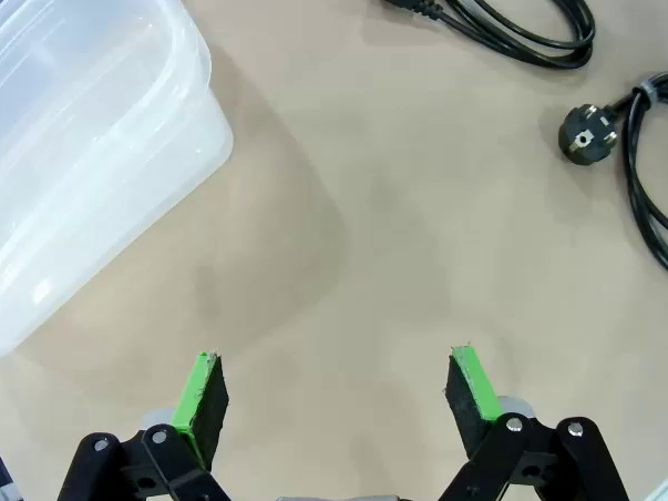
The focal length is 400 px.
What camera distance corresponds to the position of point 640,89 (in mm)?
215

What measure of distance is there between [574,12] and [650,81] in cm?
8.1

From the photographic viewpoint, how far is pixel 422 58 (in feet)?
0.837

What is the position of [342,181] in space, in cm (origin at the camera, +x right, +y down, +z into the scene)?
(0.6, -4.4, 25.1)

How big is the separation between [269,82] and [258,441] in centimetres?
24.5

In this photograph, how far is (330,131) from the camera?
25.6cm

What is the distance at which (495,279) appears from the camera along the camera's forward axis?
0.233 meters

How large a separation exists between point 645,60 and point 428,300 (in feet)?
0.906

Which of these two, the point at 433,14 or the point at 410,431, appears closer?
the point at 410,431

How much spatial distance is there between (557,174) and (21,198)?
1.386 ft

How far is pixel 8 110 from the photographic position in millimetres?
256

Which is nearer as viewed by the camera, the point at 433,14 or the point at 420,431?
the point at 420,431

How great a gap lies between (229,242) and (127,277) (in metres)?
0.084

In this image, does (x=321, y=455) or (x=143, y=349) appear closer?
(x=321, y=455)

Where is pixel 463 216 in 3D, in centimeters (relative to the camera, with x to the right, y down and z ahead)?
(8.0, -2.1, 23.9)

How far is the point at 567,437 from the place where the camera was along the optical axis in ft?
0.271

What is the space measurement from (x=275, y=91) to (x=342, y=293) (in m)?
0.146

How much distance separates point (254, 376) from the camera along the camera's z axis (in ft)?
0.801

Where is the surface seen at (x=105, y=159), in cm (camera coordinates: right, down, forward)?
(-9.9, -4.0, 15.3)

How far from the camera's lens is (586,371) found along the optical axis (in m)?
0.218

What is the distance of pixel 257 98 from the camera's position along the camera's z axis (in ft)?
0.874
